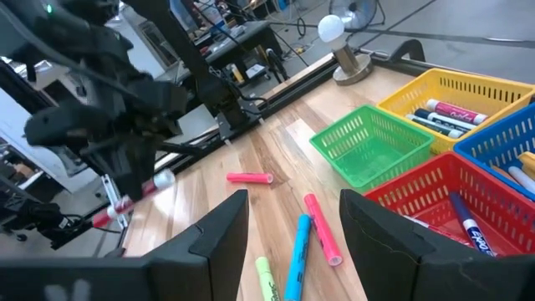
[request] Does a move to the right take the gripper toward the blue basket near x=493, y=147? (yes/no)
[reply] Yes.
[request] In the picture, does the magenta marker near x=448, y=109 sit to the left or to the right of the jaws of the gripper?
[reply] Right.
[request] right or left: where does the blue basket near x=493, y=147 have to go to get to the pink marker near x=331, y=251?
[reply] Left.
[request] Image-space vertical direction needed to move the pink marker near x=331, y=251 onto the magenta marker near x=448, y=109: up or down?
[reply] Up.
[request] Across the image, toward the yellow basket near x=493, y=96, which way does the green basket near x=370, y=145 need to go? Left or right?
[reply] Right.
